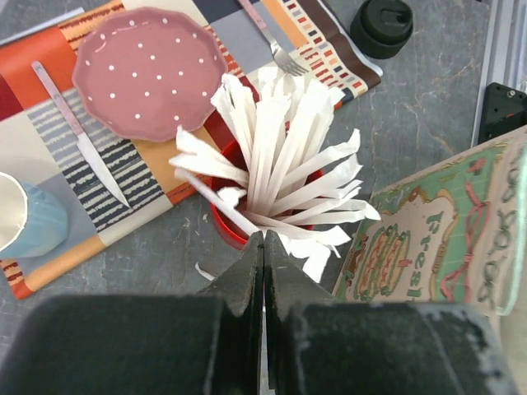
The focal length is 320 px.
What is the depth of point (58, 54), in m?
0.429
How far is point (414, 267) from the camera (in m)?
0.277
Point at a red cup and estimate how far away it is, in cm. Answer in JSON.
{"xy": [229, 232], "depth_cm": 28.5}
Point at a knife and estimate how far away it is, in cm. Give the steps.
Location: (85, 144)
Endpoints: (32, 62), (120, 201)
Size in the image = sqrt((120 - 32)^2 + (201 - 62)^2) = 165 px
Physical size: about 22.2 cm
Distance from the camera = focal length * physical size / size in the image = 320 * 22.2 / 165 = 43.1 cm
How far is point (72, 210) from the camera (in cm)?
39.6
